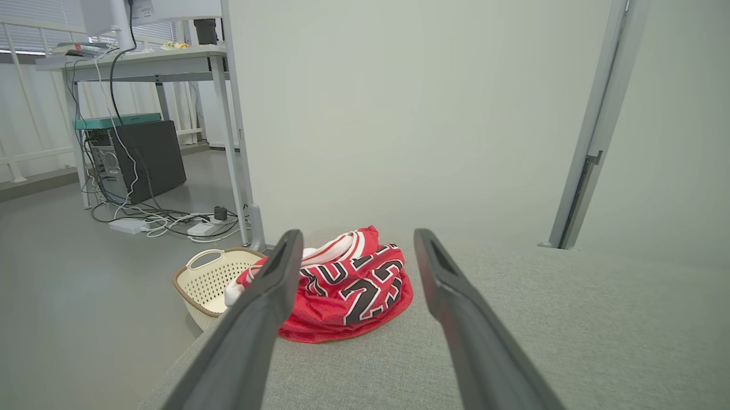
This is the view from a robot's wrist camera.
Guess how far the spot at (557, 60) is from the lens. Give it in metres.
~0.627 metres
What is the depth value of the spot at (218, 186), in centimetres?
~191.2 centimetres
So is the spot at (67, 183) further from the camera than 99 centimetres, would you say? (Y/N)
Y
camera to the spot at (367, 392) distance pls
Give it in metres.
~0.243 metres
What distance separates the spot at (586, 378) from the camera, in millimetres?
~244 millimetres
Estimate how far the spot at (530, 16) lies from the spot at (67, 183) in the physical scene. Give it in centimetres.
~253.3 centimetres
